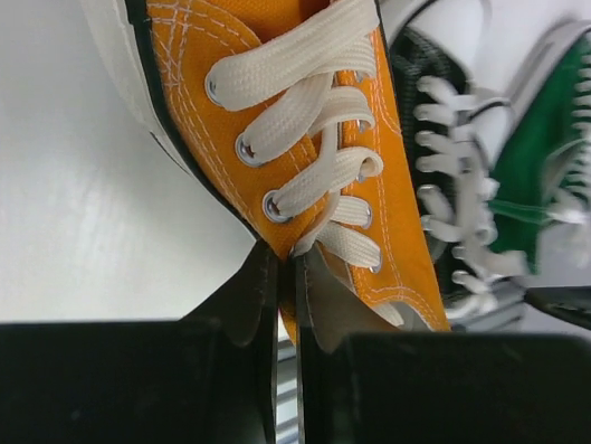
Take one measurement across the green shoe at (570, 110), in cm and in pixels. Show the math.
Physical span ≈ 21.6 cm
Endpoints: (547, 227), (588, 21)
Span in pixels = √((588 − 547)² + (227 − 21)²) = 210 px
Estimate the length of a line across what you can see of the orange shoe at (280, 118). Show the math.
Physical span ≈ 7.4 cm
Endpoints: (162, 145), (393, 94)
Span in pixels = √((393 − 162)² + (145 − 94)²) = 237 px
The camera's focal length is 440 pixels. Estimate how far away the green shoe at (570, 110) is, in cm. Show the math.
Depth = focal length × physical span ÷ span in pixels = 440 × 21.6 ÷ 210 = 45.3 cm
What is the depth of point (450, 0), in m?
0.264
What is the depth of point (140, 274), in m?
0.225
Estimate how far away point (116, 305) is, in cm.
22.1
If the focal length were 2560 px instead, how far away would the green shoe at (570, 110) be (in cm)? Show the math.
Depth = focal length × physical span ÷ span in pixels = 2560 × 21.6 ÷ 210 = 263.3 cm
